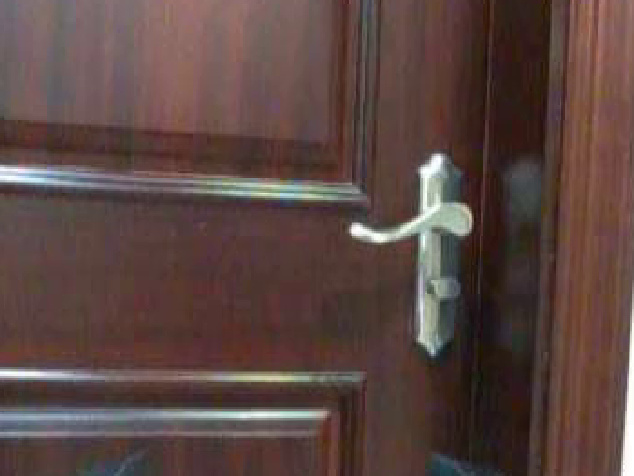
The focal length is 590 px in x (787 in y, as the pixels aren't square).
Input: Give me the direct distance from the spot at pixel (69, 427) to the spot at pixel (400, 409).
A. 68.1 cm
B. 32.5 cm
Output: B. 32.5 cm
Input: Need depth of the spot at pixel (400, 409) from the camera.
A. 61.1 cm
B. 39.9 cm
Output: A. 61.1 cm
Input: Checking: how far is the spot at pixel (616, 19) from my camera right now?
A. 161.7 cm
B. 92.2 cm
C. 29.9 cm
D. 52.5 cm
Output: D. 52.5 cm
